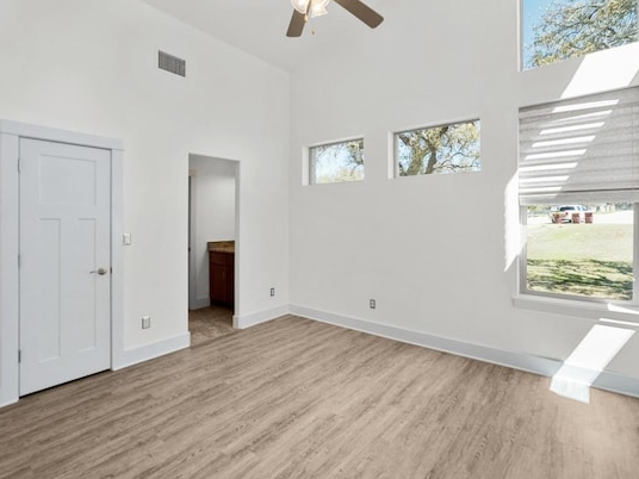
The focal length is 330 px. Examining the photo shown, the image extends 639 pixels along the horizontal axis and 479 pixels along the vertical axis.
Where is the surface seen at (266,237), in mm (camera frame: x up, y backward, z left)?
(28, -5049, 784)

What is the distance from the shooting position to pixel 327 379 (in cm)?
315

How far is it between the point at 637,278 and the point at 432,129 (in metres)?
2.50

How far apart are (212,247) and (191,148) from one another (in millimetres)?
2312

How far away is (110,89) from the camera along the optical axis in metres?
3.43

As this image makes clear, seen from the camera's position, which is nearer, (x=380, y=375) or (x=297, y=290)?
(x=380, y=375)

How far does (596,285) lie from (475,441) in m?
1.97

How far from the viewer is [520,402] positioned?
2648mm

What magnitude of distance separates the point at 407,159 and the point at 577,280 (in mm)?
2264

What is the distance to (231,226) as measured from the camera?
21.1 feet

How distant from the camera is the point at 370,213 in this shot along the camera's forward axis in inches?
173

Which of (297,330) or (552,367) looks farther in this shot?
(297,330)

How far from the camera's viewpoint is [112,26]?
3.43 m

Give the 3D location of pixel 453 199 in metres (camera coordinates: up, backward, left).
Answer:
(0.45, -3.67, -1.52)

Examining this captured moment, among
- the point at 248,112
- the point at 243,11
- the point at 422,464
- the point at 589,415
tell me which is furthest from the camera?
the point at 248,112

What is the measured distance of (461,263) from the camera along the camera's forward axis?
143 inches

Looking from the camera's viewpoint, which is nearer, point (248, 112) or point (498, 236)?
point (498, 236)

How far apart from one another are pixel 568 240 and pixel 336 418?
2.72 meters

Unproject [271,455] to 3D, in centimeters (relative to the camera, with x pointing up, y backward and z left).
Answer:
(-138, -213, 30)

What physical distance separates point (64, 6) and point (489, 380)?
5.19m

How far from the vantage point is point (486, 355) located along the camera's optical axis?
344cm

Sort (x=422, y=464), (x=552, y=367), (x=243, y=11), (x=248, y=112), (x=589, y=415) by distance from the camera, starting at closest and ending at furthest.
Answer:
(x=422, y=464), (x=589, y=415), (x=552, y=367), (x=243, y=11), (x=248, y=112)

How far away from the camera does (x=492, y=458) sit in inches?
80.1
